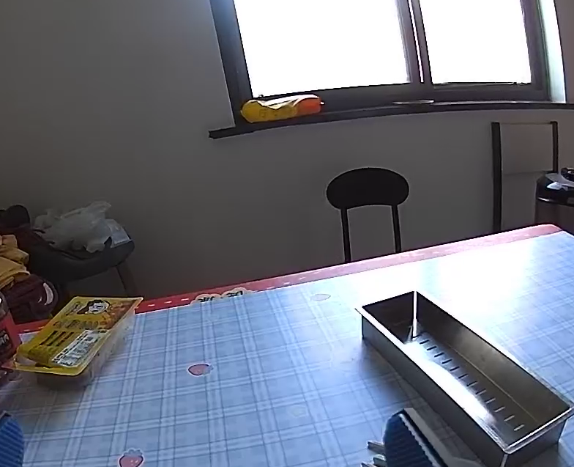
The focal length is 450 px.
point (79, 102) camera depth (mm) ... 1248
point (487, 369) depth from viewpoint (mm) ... 440
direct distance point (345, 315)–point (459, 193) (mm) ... 1190
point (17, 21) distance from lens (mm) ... 1131
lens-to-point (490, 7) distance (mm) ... 1607
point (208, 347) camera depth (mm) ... 565
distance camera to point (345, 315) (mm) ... 608
